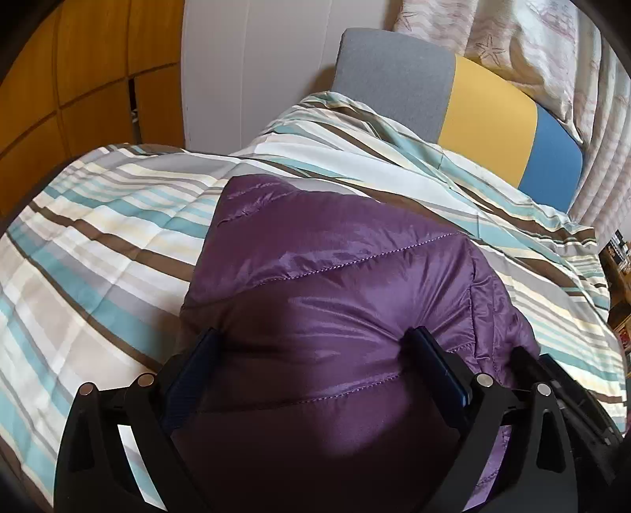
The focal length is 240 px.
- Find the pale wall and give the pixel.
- (x=252, y=63)
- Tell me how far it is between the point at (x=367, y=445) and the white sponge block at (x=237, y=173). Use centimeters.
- I can't tell, because I don't see any white sponge block.
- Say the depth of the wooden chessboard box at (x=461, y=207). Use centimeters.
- There isn't a wooden chessboard box in this view.
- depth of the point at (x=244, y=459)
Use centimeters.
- 7.3 centimetres
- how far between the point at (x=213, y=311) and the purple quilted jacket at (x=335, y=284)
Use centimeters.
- 6.3 centimetres
